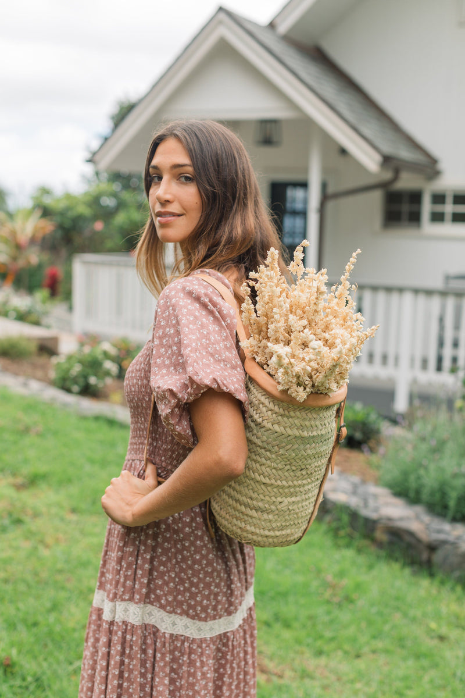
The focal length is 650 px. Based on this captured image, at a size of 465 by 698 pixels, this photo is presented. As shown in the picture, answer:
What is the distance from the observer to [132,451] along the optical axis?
5.86 ft

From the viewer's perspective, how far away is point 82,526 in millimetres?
4297

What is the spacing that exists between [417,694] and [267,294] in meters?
2.43

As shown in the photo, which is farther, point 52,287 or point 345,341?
point 52,287

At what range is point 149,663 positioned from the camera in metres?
1.65

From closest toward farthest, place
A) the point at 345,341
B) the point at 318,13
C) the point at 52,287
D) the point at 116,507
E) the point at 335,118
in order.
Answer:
the point at 345,341 < the point at 116,507 < the point at 335,118 < the point at 318,13 < the point at 52,287

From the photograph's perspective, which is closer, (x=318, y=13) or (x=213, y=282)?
(x=213, y=282)

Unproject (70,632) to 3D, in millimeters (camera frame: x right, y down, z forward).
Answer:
(-786, 1375, 3137)

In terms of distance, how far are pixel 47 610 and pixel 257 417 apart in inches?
97.2

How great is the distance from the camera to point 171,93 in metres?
8.32

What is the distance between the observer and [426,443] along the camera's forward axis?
16.2ft

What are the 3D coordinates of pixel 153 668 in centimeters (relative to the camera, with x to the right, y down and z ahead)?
(-20, 82, 165)

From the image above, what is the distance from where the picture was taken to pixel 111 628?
5.49 feet

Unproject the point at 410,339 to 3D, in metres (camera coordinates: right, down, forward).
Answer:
(2.09, -0.11, 7.60)

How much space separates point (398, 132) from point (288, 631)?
726 centimetres

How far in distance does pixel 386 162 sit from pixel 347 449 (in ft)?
10.3

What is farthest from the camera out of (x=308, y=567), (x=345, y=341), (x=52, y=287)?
(x=52, y=287)

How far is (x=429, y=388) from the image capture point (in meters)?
8.48

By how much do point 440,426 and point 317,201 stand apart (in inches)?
148

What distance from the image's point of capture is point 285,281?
1.45 meters

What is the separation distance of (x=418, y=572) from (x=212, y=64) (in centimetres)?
651

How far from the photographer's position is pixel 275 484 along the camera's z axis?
1.45m

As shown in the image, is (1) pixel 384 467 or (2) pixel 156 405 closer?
(2) pixel 156 405
